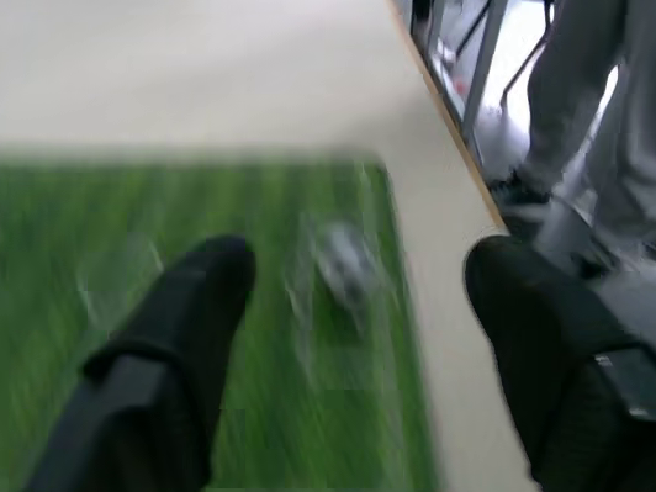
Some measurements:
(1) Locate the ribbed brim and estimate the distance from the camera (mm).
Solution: Not found
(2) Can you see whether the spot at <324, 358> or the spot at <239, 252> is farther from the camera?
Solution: The spot at <324, 358>
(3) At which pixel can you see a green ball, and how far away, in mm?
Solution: Green ball not found
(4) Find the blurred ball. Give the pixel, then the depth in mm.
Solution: <347, 263>, 211 mm
